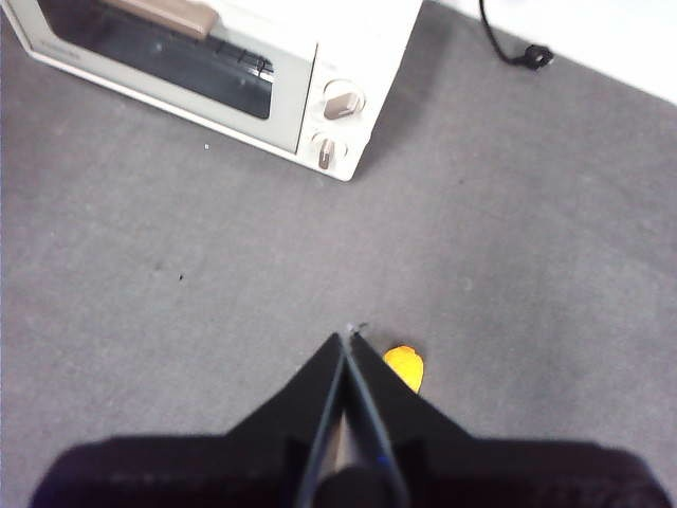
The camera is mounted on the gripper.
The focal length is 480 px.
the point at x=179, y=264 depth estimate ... 19 inches
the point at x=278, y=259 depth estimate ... 20 inches
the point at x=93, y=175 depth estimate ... 19 inches
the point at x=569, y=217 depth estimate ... 24 inches
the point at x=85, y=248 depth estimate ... 18 inches
